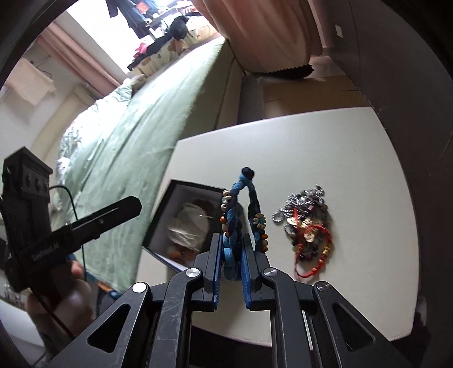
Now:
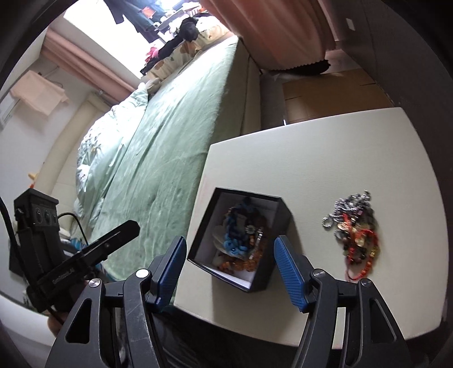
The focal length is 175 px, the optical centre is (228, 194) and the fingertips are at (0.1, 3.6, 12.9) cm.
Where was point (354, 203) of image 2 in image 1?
[306, 198]
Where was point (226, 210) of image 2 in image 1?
[181, 202]
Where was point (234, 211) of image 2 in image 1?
[188, 203]
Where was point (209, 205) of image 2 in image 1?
[164, 196]
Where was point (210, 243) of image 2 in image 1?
[164, 233]
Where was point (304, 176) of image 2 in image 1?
[258, 171]
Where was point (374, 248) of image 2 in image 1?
[327, 246]
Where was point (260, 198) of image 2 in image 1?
[213, 191]
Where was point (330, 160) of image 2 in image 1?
[286, 156]
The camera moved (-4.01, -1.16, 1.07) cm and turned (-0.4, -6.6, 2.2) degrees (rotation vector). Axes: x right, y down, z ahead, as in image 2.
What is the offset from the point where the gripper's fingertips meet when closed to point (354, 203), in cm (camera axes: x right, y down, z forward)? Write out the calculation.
Match in image 1: (306, 198)
Lens distortion: too large to triangulate
Depth ≈ 17.5 cm
Right of the camera ≈ 15.6 cm
Down from the camera ≈ 1.1 cm
Offset = (right, down, depth) - fingertips = (15.6, 1.1, 17.5) - (0.1, 3.6, 12.9) = (15.5, -2.5, 4.6) cm
Between the fingers? no
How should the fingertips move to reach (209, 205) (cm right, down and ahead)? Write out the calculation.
Match in image 1: (164, 196)
Lens distortion: too large to triangulate
Depth ≈ 24.9 cm
Right of the camera = (x - centre x) × depth / focal length = (209 - 228) × 24.9 / 175 = -2.7 cm
Down from the camera = (y - centre y) × depth / focal length = (205 - 194) × 24.9 / 175 = 1.6 cm
Offset = (right, down, depth) - fingertips = (-2.7, 1.6, 24.9) - (0.1, 3.6, 12.9) = (-2.8, -2.0, 12.0) cm
Between the fingers? no
